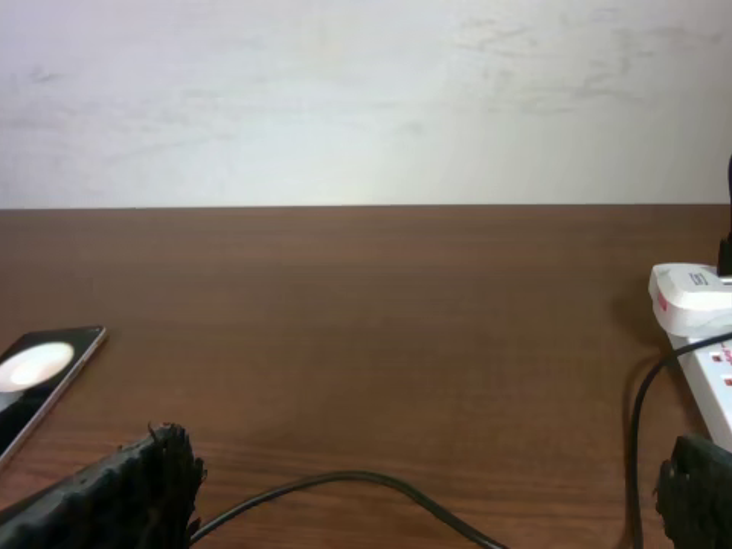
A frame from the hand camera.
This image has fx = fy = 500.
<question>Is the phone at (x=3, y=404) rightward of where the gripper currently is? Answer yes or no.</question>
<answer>no</answer>
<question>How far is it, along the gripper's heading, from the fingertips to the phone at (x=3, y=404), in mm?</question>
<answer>204</answer>
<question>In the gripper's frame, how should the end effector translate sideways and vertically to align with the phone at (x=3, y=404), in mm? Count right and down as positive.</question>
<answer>[-308, 159]</answer>
